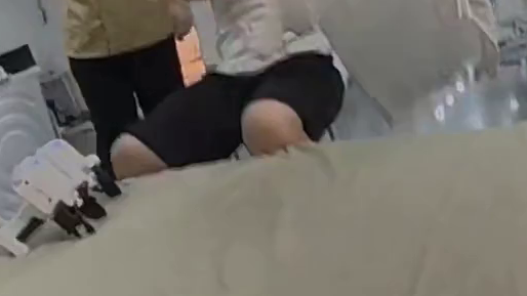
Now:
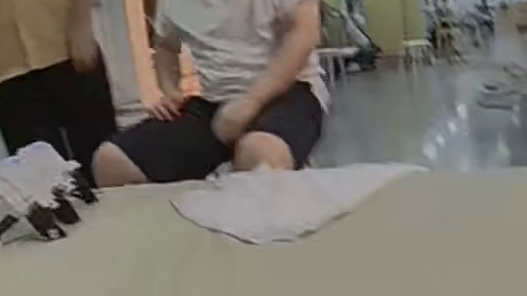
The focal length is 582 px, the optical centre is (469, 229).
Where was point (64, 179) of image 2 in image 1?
[86, 176]
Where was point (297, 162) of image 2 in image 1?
[314, 135]
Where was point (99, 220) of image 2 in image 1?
[127, 212]
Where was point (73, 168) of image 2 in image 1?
[93, 163]
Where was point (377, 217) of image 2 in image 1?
[411, 180]
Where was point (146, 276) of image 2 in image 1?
[181, 261]
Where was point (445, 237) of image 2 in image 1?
[484, 193]
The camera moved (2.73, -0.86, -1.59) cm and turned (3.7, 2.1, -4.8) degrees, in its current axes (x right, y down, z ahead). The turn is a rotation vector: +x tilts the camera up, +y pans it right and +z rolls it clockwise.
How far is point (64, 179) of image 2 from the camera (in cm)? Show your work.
Match in image 1: (86, 176)
Lens distortion: too large to triangulate
Depth ≈ 110.1 cm
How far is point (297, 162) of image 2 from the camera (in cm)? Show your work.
Match in image 1: (314, 135)
Lens distortion: small
Without the rotation = (314, 135) rotated by (-3.7, -2.1, 4.8) degrees = (299, 159)
Disparity in y = 159 − 162 = -3 px, too small to triangulate
Depth ≈ 138.8 cm
